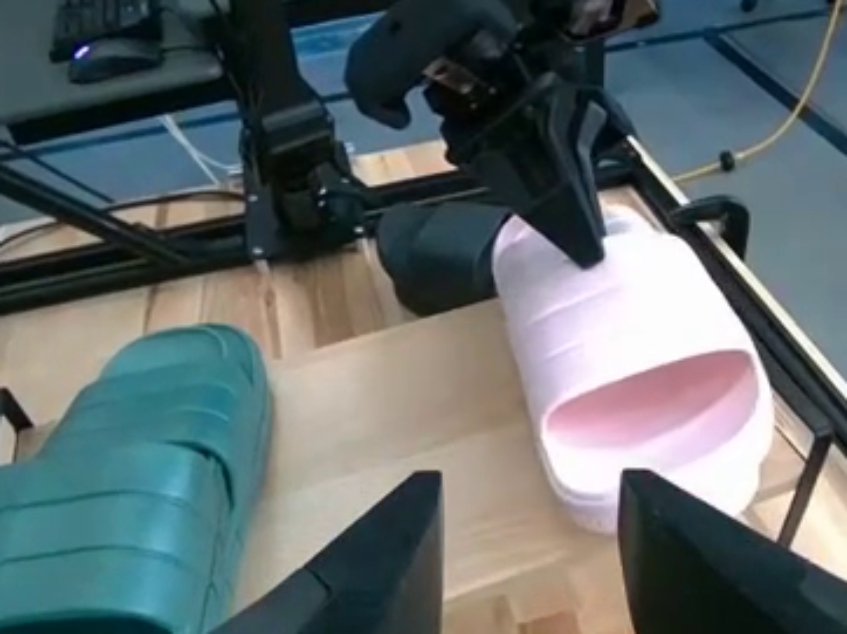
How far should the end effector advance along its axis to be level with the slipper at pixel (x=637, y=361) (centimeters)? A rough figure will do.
21 cm.
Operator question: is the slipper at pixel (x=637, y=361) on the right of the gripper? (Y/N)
Y.
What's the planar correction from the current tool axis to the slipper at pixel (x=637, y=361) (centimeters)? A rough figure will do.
Right: 6 cm, then down: 5 cm.
